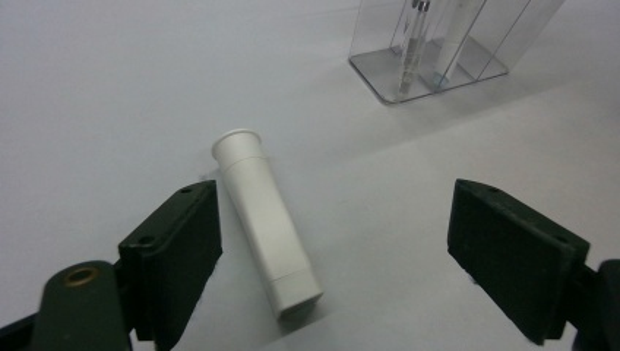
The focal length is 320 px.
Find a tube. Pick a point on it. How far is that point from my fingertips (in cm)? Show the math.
Where the fingertips would meet: pixel (337, 196), depth ≈ 11.4 cm
Tube: pixel (266, 220), depth ≈ 13.9 cm
Forward = object depth - fingertip depth = 13.9 - 11.4 = 2.5 cm
Right of the fingertips ≈ -2.8 cm
Down from the fingertips ≈ 1.2 cm
Distance = sqrt(forward^2 + right^2 + down^2) = sqrt(2.5^2 + (-2.8)^2 + 1.2^2) = 3.9 cm
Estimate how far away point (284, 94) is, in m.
0.217
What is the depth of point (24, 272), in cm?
13.5
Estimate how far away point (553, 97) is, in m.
0.249
